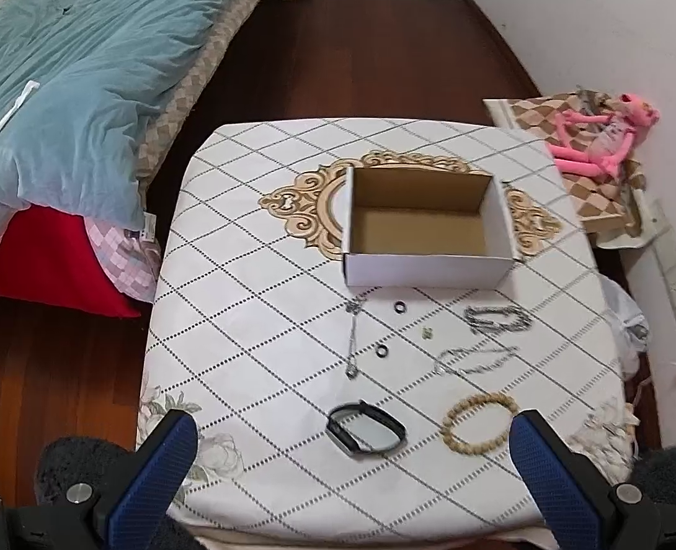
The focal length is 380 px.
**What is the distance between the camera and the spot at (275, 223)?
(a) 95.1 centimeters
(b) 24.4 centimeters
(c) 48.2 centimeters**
(c) 48.2 centimeters

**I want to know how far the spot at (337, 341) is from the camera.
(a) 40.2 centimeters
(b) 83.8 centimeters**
(a) 40.2 centimeters

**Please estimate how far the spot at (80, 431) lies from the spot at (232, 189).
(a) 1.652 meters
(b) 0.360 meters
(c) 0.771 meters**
(c) 0.771 meters

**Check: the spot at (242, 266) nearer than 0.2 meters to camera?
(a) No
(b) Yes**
(a) No

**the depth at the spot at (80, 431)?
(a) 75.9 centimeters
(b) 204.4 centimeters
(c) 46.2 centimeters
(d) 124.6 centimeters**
(a) 75.9 centimeters

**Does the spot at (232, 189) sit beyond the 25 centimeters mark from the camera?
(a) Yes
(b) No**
(a) Yes

